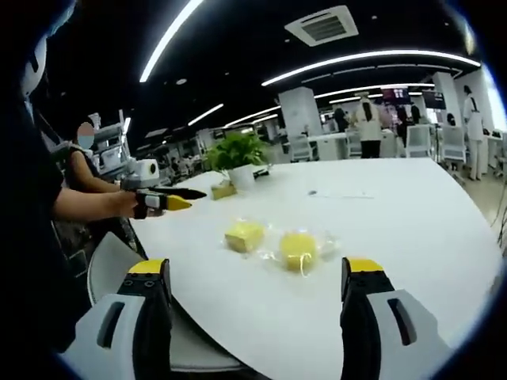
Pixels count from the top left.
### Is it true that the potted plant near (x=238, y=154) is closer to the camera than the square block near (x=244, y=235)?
no

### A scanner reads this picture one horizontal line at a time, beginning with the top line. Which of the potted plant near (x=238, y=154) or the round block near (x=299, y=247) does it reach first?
the potted plant

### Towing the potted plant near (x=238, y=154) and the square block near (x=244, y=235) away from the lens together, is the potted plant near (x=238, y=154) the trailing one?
no

